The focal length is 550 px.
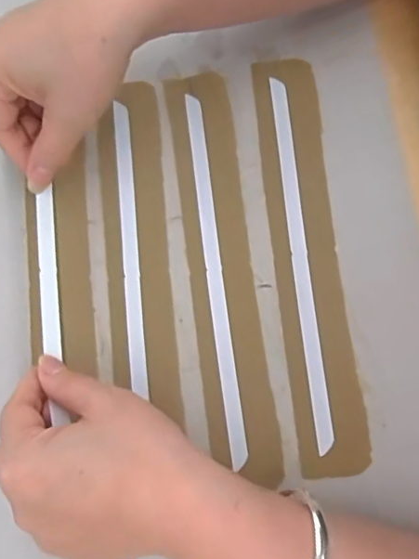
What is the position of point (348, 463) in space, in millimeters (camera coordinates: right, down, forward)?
(79, 105, 311)

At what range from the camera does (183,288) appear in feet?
1.12

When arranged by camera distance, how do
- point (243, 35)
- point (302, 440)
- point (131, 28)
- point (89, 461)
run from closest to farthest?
point (89, 461) < point (131, 28) < point (302, 440) < point (243, 35)

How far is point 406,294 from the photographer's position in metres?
0.33

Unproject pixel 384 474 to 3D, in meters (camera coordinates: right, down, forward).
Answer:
(0.098, 0.110, 0.309)

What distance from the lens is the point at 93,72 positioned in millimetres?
289

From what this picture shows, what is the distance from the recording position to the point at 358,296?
1.092ft

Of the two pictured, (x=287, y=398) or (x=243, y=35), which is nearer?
(x=287, y=398)

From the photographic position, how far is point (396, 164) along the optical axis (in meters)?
0.35

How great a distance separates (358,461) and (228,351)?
97mm

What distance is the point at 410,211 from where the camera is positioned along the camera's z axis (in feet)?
1.12

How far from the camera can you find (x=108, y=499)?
23.3cm

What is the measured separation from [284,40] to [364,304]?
18.5 centimetres

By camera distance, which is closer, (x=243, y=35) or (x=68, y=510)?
(x=68, y=510)

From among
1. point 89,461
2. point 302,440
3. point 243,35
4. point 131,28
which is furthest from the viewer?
point 243,35

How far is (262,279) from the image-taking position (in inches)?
13.32

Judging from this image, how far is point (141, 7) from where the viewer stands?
0.927 ft

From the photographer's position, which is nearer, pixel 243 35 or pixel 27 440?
pixel 27 440

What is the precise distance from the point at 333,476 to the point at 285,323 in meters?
0.09

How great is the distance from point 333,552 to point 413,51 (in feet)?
1.01

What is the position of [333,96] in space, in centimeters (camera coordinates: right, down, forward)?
(8.1, -12.0, 35.9)

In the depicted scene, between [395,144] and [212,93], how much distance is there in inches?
4.90
